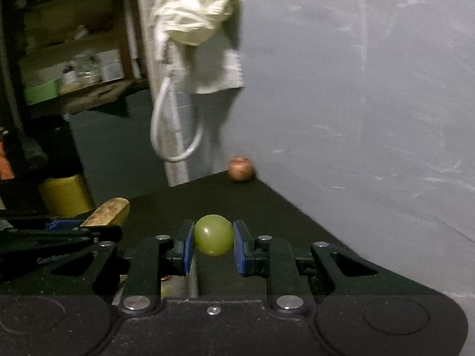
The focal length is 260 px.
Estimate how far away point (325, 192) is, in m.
0.463
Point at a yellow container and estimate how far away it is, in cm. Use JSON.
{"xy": [66, 197], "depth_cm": 160.9}
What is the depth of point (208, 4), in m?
0.511
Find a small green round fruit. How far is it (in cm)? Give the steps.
Pixel: (213, 233)
Endpoints: (213, 214), (213, 255)
Span in the image = 255 - 214 = 41 px
True span ≈ 2.3 cm
Depth = focal length * true span / span in the image = 260 * 2.3 / 41 = 14.6 cm
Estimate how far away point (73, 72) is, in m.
1.782
